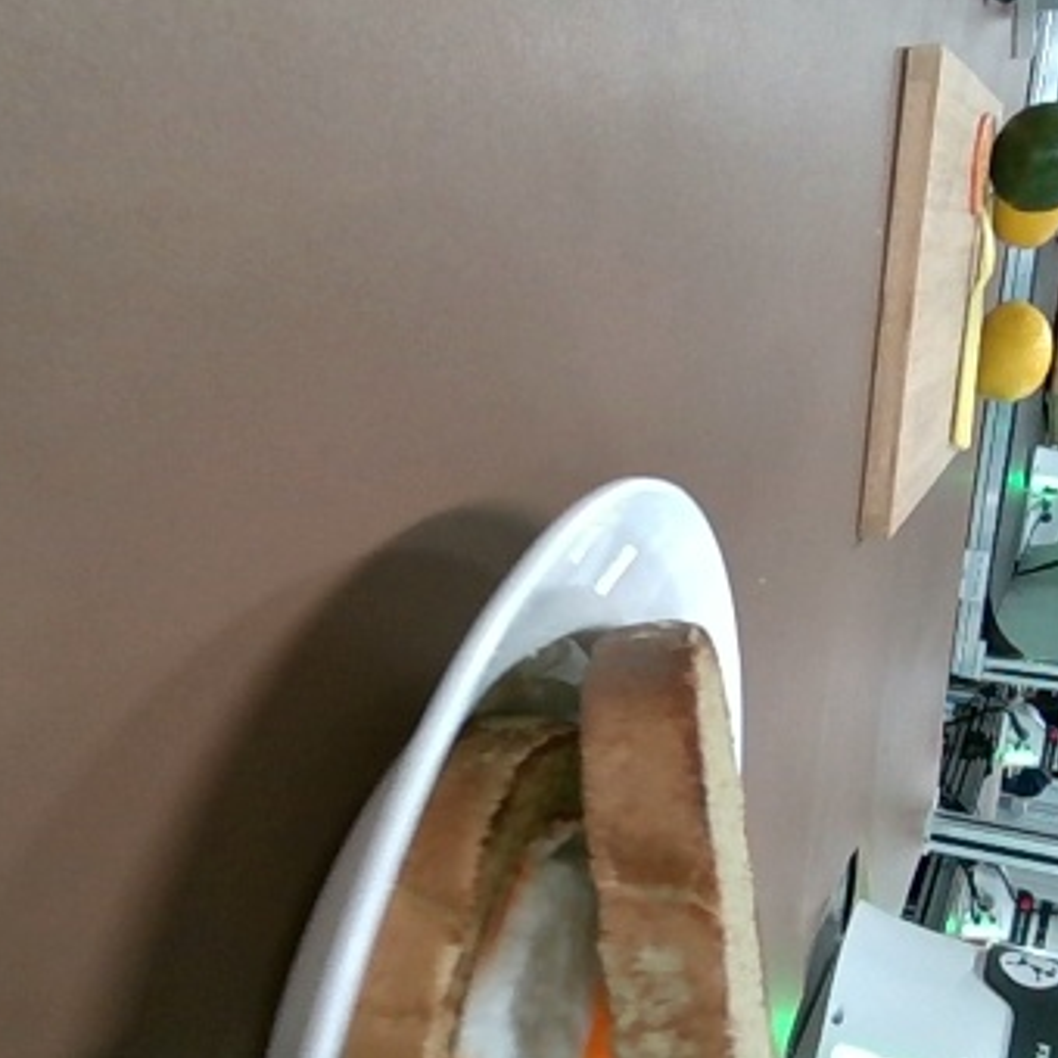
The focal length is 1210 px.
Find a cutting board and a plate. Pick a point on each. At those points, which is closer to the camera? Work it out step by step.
Cutting board: pixel (941, 98), depth ≈ 57.5 cm
Plate: pixel (630, 561), depth ≈ 22.6 cm
Comparison: 22.6 < 57.5
Closer: plate
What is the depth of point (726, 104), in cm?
32.0
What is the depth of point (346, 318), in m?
0.174
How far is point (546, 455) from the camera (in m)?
0.246
